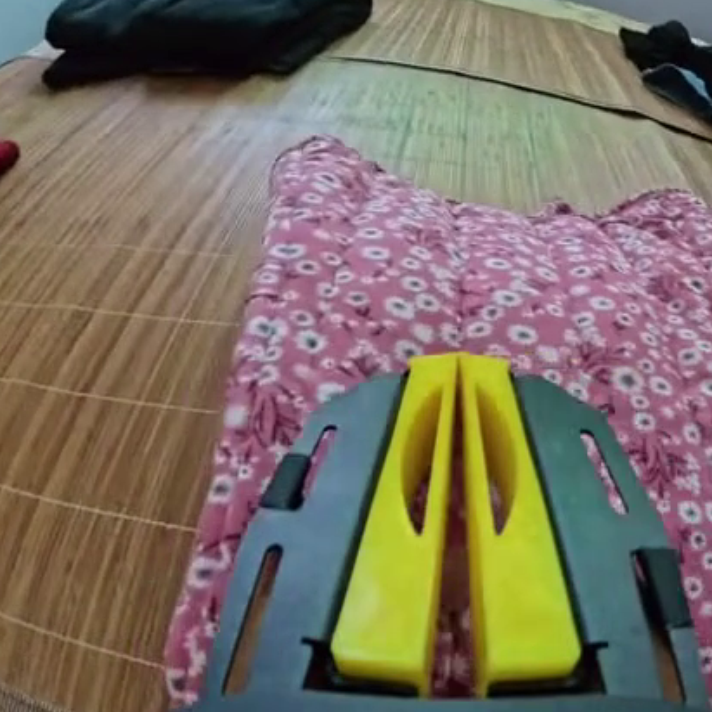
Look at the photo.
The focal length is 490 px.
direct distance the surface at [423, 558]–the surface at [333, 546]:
1.5 cm.
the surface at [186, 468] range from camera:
26.2 cm.
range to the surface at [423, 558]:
7.4 cm.
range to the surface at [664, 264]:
26.5 cm.
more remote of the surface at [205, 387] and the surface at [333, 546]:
The surface at [205, 387].
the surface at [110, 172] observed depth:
47.1 cm.
